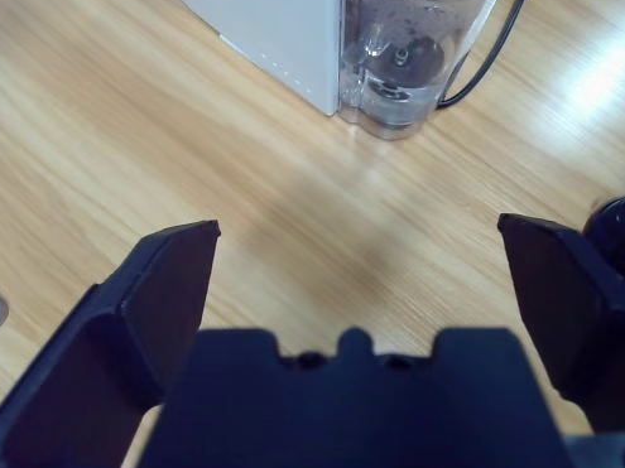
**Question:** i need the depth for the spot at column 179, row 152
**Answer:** Roughly 32 cm.

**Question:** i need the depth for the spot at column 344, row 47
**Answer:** Roughly 24 cm.

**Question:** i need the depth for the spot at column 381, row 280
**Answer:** Roughly 29 cm.

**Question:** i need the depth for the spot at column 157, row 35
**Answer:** Roughly 35 cm.

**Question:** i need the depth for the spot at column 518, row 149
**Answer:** Roughly 31 cm.

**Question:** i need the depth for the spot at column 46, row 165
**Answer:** Roughly 32 cm.

